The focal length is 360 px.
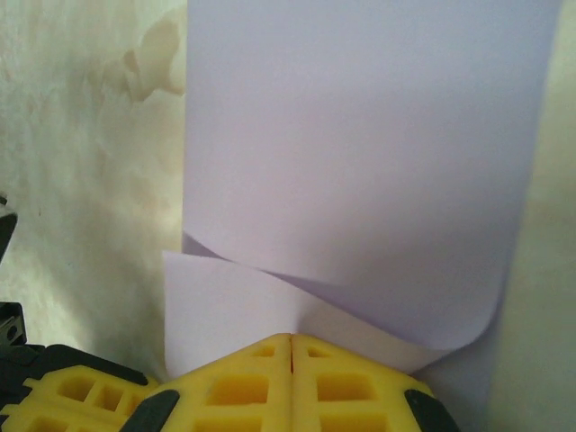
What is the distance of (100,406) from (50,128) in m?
0.161

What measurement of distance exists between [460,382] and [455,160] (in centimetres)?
4.4

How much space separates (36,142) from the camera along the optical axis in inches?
8.78

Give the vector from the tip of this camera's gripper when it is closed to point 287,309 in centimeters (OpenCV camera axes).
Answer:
(-0.1, -1.1, 0.3)

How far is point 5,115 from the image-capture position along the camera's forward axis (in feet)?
0.866

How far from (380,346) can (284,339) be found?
2.2cm

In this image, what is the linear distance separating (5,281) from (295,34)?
0.337 m

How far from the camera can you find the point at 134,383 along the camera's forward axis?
0.134 metres

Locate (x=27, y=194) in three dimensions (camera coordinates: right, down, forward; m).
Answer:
(-0.181, -0.017, 0.243)

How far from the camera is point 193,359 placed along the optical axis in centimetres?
12.8

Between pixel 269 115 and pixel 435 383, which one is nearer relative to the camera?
pixel 435 383

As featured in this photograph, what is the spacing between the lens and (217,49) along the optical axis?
0.354ft

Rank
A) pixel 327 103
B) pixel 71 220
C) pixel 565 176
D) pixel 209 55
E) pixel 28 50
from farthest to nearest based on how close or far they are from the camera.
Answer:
pixel 28 50 > pixel 71 220 > pixel 209 55 > pixel 327 103 > pixel 565 176

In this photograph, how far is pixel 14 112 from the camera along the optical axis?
24.8 centimetres

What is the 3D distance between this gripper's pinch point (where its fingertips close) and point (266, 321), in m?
0.012

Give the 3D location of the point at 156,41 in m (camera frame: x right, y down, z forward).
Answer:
(-0.049, -0.066, 0.129)

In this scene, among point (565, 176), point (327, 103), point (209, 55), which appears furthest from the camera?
point (209, 55)

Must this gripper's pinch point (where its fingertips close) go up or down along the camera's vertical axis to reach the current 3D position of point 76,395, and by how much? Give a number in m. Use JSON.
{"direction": "down", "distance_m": 0.028}

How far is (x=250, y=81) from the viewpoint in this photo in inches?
3.94

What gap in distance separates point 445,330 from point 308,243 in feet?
0.120

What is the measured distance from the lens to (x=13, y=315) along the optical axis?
15.3cm

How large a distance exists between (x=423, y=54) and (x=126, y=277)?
14.5 cm

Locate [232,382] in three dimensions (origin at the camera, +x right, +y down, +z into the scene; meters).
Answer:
(-0.011, 0.033, 0.071)

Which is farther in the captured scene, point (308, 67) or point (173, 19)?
point (173, 19)

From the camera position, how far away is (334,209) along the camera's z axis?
85 mm

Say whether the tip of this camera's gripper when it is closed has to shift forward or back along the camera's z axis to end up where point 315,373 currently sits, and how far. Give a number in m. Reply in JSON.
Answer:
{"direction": "back", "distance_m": 0.023}

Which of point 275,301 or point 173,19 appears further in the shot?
point 173,19
